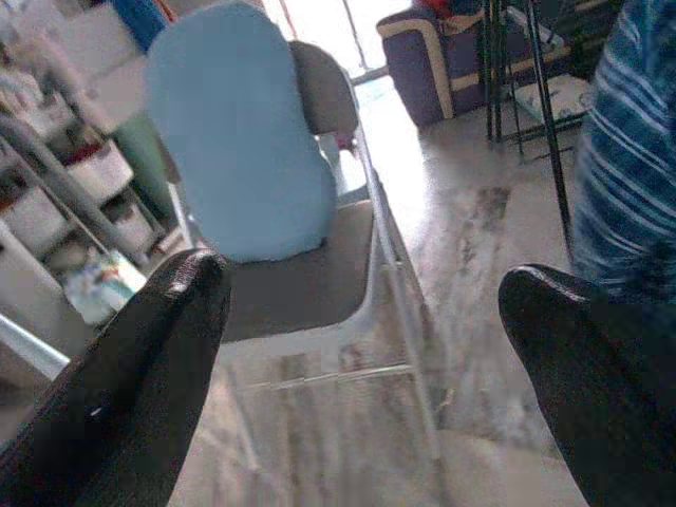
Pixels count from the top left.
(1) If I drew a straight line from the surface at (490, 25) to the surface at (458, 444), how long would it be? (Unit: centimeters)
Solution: approx 105.1 cm
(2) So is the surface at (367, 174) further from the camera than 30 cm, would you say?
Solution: Yes
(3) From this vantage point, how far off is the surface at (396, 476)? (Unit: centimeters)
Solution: It's 82.9 cm away.
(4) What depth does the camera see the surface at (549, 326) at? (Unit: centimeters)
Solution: Approximately 8.2 cm.
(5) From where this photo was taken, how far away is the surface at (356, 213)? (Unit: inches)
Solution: 33.4 in from the camera.
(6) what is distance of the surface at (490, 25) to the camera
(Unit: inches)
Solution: 45.4 in or so.
